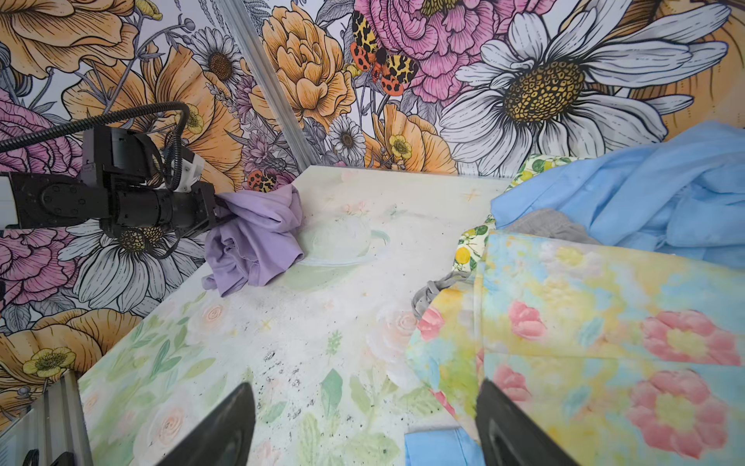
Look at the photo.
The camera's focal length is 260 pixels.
fingertips to the pastel floral cloth @ (603, 334) along approach axis ... 94 mm
lateral correction for the pastel floral cloth @ (603, 334) ... Right
